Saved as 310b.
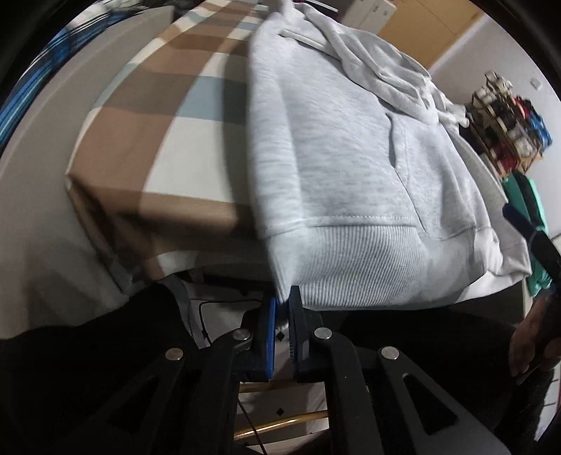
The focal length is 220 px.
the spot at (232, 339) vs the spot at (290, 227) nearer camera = The spot at (232, 339)
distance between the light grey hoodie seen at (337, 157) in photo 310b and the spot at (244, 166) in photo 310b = 4.8 centimeters
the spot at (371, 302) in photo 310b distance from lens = 11.5 centimeters
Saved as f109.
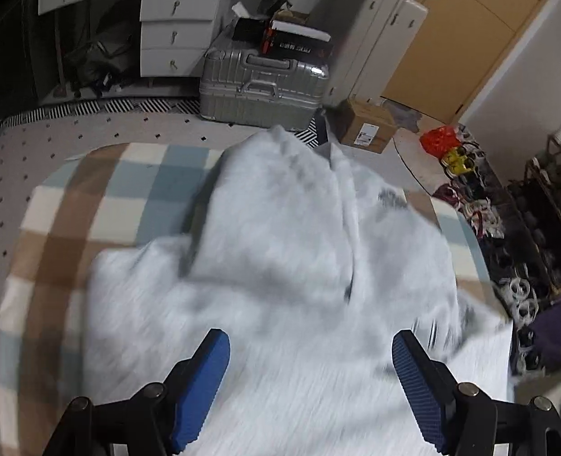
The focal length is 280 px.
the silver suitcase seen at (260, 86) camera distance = 87.2 centimeters
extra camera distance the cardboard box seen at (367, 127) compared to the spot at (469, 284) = 70.7 centimeters
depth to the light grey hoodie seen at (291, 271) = 21.3 centimeters
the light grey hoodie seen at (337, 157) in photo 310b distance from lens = 10.7 centimeters
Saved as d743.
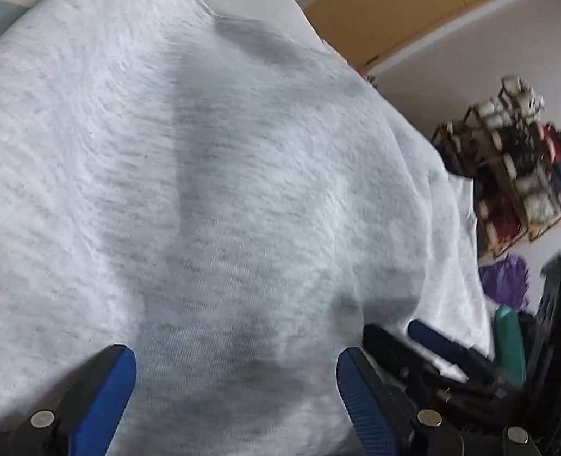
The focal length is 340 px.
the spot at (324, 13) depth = 170.2 centimeters
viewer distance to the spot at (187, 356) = 11.6 centimeters
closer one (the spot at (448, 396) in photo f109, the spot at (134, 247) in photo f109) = The spot at (448, 396) in photo f109
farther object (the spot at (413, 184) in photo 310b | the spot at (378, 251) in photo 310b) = The spot at (413, 184) in photo 310b
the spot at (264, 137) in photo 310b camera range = 9.7 centimeters
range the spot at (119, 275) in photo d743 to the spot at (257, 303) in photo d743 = 5.3 centimeters
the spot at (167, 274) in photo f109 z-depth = 20.8 centimeters
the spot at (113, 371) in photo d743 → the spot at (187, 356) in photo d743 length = 3.6 centimeters
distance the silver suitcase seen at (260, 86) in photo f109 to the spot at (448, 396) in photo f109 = 98.0 centimeters
